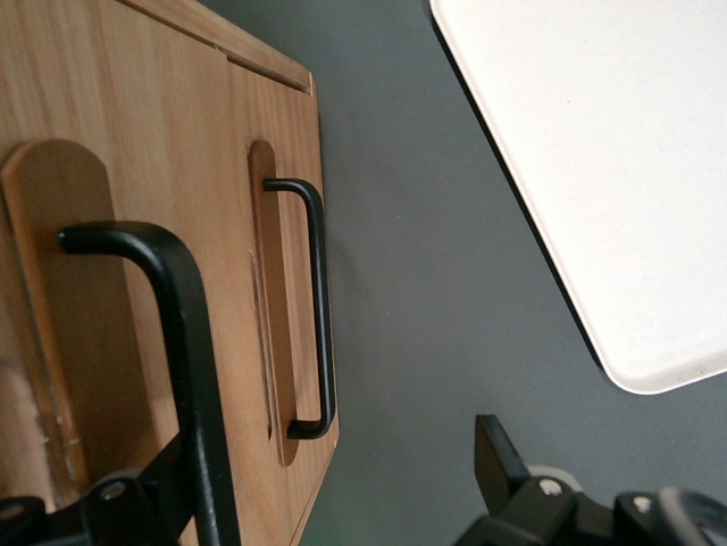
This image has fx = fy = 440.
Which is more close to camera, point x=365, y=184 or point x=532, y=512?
point x=532, y=512
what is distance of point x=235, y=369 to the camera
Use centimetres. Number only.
21.3
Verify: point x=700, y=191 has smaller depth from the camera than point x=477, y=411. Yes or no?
Yes
